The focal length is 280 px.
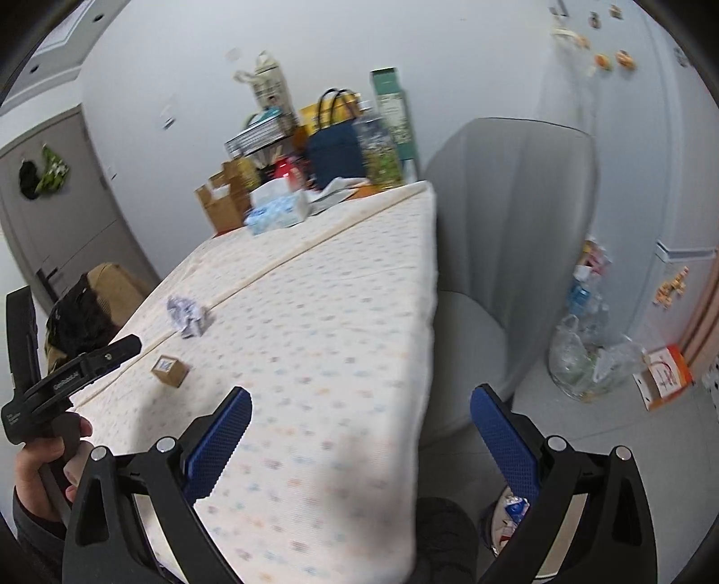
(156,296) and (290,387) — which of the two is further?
(156,296)

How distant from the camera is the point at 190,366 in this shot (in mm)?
317

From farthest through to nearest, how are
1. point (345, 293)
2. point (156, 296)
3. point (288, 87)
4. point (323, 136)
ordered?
point (288, 87) → point (323, 136) → point (156, 296) → point (345, 293)

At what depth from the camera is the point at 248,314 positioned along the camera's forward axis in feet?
1.217

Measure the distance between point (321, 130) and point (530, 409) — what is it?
112.6cm

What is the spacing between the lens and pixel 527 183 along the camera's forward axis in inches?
16.52

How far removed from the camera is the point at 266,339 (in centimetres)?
31.8

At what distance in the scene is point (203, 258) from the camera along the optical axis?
604 mm

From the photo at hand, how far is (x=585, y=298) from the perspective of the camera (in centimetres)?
71.7

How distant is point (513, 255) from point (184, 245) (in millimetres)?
1680

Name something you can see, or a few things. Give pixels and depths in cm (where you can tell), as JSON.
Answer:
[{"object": "grey chair", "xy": [503, 234], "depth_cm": 52.7}, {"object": "paper", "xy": [188, 316], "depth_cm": 35.2}, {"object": "orange-white box", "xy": [664, 376]}]

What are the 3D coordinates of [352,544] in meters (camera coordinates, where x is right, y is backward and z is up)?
(-0.004, -0.134, -0.158)

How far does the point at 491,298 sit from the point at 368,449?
1.830ft

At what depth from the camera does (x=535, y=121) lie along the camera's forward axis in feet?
1.238

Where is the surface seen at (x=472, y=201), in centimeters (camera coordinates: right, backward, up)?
(26.5, -57.5, 24.9)

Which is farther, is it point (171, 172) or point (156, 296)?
point (171, 172)

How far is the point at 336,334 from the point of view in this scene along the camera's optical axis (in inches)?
11.57

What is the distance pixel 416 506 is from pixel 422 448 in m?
0.148
